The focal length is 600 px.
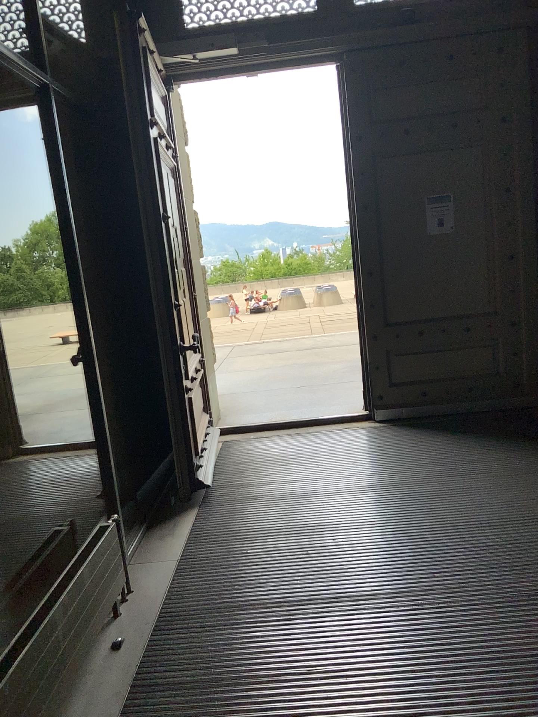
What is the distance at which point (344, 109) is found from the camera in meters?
4.69

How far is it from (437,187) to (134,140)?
2445mm

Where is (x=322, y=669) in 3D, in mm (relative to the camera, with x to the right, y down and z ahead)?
(184, 1104, 2104)

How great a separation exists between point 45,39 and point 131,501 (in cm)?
244

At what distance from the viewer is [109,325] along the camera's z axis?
13.1ft

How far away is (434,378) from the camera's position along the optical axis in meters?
4.90

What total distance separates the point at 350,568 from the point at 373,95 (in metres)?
3.55

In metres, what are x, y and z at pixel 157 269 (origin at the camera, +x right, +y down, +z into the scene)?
(-0.65, -0.51, 3.45)

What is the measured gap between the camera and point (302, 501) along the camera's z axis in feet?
11.6

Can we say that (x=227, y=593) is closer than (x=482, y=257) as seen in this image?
Yes

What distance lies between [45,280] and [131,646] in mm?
2131

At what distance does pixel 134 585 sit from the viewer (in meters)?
2.78

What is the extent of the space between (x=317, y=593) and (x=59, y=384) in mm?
1991

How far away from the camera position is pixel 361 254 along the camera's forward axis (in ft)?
15.7

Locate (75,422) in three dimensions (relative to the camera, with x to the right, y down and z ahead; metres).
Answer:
(-1.19, 0.41, 3.65)

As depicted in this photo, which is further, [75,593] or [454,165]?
[454,165]

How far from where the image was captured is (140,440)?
4.36 m

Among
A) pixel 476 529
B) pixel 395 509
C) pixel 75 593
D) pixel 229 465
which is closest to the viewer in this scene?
pixel 75 593

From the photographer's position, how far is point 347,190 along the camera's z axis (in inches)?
189

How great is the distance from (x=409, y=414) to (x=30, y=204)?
3224 millimetres

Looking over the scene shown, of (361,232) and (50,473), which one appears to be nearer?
(50,473)

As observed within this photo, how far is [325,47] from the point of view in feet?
14.5

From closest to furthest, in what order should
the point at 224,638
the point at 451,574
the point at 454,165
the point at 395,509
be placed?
1. the point at 224,638
2. the point at 451,574
3. the point at 395,509
4. the point at 454,165
